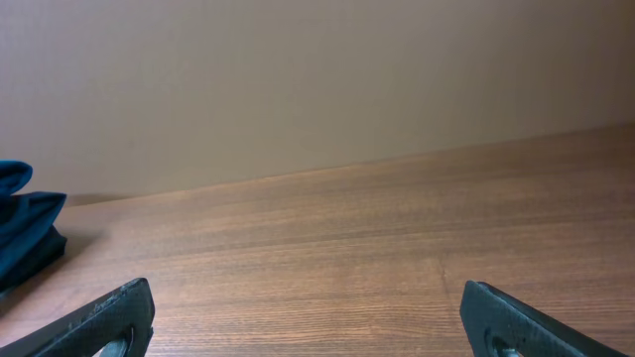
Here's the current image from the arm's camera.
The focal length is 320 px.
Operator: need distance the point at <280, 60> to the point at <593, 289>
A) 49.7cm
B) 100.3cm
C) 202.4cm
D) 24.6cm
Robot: A
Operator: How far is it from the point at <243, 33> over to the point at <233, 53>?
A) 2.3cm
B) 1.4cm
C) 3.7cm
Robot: C
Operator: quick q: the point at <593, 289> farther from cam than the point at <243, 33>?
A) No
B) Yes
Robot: A
